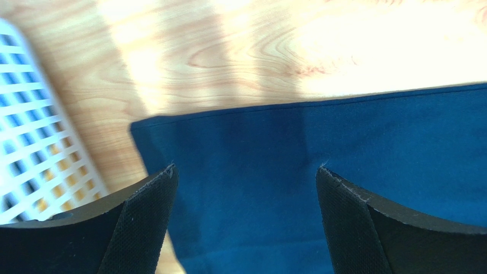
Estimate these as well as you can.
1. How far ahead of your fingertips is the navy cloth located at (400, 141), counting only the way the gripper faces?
~1.7 cm.
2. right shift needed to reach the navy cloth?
Yes.
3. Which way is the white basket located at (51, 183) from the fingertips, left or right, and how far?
11.4 cm left.
